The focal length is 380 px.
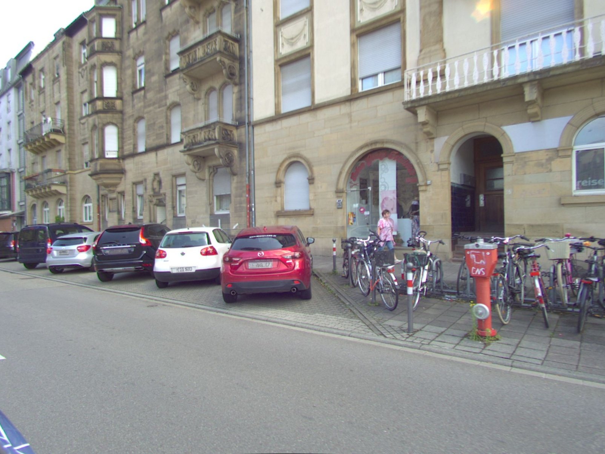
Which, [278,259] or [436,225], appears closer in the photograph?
[278,259]

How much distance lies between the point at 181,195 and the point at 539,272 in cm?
1791

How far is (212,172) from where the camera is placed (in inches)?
690

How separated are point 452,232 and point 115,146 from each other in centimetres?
2046

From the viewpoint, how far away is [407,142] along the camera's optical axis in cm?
1157

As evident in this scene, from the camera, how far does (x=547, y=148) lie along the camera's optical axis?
938cm

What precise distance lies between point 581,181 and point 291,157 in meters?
8.89

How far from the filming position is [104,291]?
391 inches

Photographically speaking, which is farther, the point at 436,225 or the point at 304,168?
the point at 304,168

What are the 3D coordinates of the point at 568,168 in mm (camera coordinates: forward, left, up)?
(9132, -6279, 1354)

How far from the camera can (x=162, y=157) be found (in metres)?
20.1

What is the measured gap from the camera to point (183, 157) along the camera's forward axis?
1888cm

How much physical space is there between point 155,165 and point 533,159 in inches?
698

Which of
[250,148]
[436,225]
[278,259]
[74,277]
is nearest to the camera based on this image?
[278,259]

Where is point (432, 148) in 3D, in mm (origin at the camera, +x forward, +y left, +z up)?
(11100, -3778, 2226)

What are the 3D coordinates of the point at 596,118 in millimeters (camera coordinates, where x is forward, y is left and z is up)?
(9044, -6852, 2471)

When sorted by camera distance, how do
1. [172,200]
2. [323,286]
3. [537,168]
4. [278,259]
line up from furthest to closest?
[172,200]
[537,168]
[323,286]
[278,259]

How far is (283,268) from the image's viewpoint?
685 cm

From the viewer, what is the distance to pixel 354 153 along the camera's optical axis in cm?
1265

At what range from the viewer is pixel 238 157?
16.3 m

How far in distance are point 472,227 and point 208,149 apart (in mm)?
10733

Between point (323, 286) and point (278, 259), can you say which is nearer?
point (278, 259)

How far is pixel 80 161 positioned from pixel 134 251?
66.6 feet
